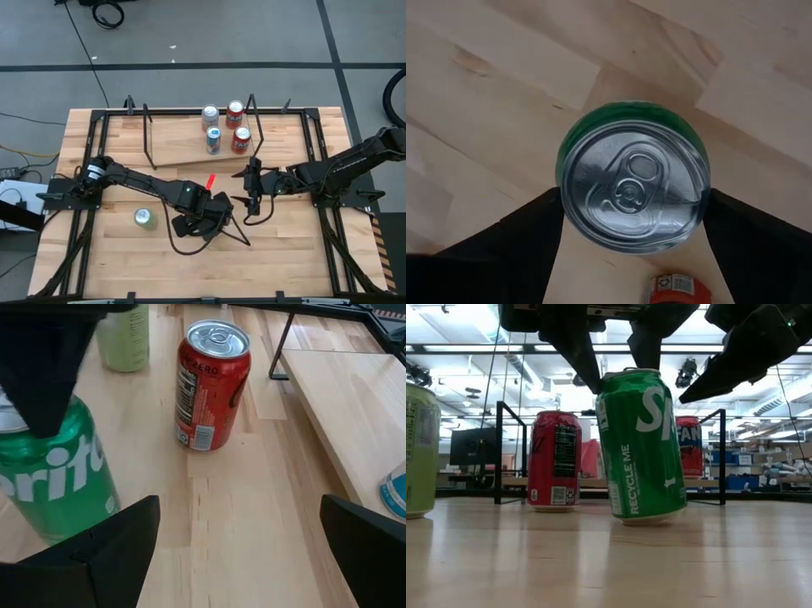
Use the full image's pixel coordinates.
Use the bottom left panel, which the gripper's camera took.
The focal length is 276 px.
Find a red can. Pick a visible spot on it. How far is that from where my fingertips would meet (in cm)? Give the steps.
Where the fingertips would meet: at (245, 505), depth ≈ 10.9 cm
Red can: at (208, 384), depth ≈ 22.8 cm
Ahead = object depth - fingertip depth = 22.8 - 10.9 = 11.9 cm
Right of the fingertips ≈ -1.8 cm
Down from the fingertips ≈ -7.9 cm
Total distance = √(ahead² + right² + down²) = √(11.9² + (-1.8)² + (-7.9)²) = 14.4 cm
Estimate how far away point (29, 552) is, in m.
0.220
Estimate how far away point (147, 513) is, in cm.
9.1
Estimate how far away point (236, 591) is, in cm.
22.8
